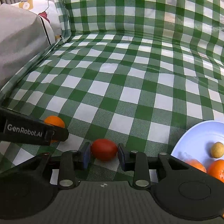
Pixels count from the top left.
how far away is the pale blue plate at (196,132) from the camera in this shot
1) 6.2 inches
2) 4.2 inches

1)

Please compute the straight-line distance between the red tomato at (104,149) and the pale blue plate at (196,132).
1) 5.4 inches
2) 1.4 inches
3) 0.7 inches
4) 2.7 inches

1)

So how far away from us is the red tomato at (104,149) in this picture?
1) 9.0 inches
2) 5.2 inches

2)

How far back from the lens is the spot at (158,208)?
1) 0.7 inches
2) 1.5 inches

2)

Distance between the spot at (158,208) and the spot at (198,148) please
1) 9.6 inches
2) 14.3 inches
3) 21.3 inches
4) 6.4 inches

4)

For this image, determine the depth of the spot at (97,117).
1) 4.4 inches
2) 8.1 inches
3) 15.0 inches

2)

From where the camera stands, is the spot at (95,63) or the spot at (83,143) closer?
1) the spot at (95,63)
2) the spot at (83,143)

2)

Quick one: the spot at (130,97) nearer the lens than the spot at (19,161)?
1) No
2) Yes

1)

